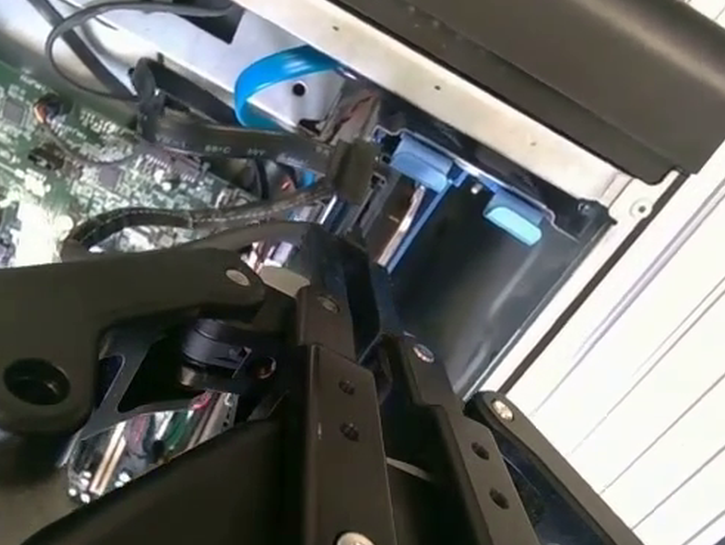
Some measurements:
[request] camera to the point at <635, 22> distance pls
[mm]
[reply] 142 millimeters
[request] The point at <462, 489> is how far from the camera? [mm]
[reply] 84 millimeters
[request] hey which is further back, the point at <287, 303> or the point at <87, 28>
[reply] The point at <87, 28>
